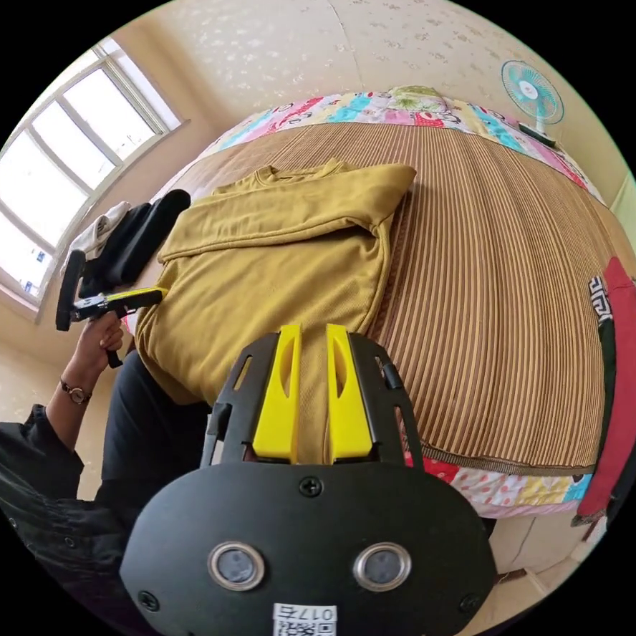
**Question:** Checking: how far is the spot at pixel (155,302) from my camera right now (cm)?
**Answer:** around 30.5 centimeters

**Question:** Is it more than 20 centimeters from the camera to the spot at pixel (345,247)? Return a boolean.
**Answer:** true

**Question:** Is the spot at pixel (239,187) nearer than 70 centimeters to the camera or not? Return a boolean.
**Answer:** true

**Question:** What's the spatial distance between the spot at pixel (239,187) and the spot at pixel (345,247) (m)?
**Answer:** around 0.415 meters

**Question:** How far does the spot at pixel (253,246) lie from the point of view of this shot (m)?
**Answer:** around 0.329 meters

